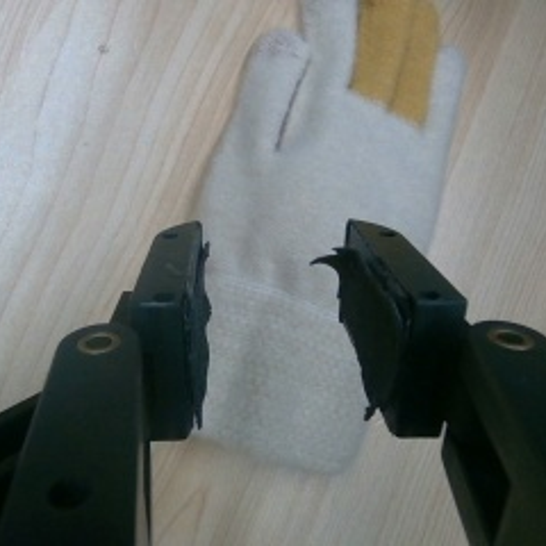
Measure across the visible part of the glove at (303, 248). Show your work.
Real size ≈ 14.5 cm
Edges: (236, 446), (356, 95)
Size in the image = √((356 - 236)² + (446 - 95)²) = 371 px
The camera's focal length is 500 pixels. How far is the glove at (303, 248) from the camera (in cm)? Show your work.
Distance from the camera = focal length × real size / size in the image = 500 × 14.5 / 371 = 19.5 cm
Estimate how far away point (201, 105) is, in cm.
20.0
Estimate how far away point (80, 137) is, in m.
0.189
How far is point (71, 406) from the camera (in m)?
0.062
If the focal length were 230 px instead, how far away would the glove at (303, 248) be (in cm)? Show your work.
Distance from the camera = focal length × real size / size in the image = 230 × 14.5 / 371 = 9.0 cm
